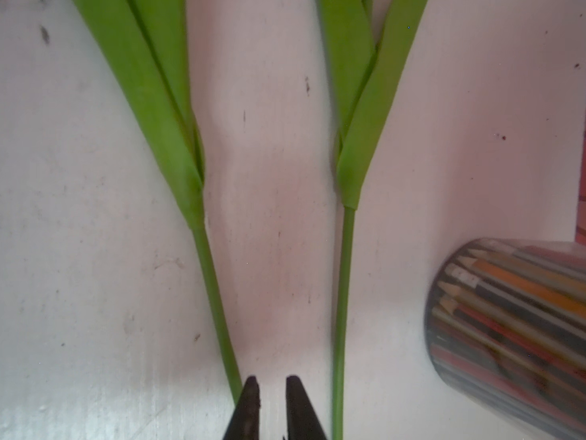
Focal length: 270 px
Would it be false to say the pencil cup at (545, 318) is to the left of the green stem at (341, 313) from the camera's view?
Yes

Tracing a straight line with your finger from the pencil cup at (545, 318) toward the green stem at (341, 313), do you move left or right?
Left

